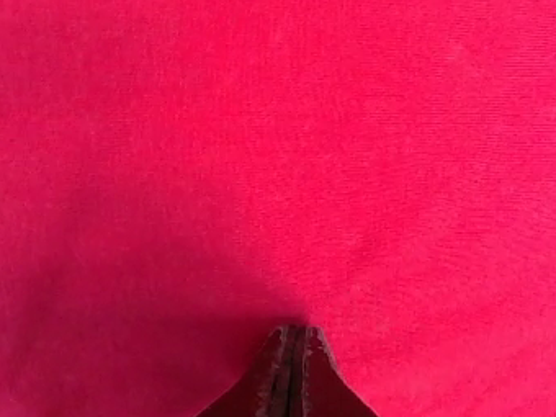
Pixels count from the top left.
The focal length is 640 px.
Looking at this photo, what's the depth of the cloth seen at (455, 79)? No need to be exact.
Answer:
6 in
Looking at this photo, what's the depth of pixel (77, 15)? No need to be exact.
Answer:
5 in
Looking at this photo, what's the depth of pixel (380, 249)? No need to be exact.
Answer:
6 in
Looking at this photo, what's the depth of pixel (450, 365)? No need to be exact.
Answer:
6 in
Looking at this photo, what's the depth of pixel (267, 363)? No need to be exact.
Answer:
5 in
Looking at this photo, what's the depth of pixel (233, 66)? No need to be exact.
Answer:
5 in
